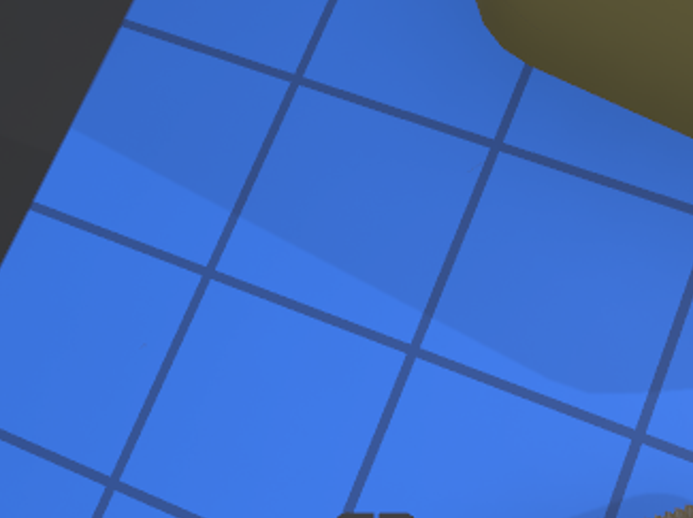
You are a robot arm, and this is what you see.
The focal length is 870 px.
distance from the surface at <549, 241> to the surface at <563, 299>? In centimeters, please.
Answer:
1.2
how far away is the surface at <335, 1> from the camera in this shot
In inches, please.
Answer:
7.9
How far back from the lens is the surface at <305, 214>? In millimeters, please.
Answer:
187
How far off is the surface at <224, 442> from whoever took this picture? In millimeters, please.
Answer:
176
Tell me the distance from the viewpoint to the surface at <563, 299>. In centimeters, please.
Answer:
17.1
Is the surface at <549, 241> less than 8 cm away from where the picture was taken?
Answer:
no
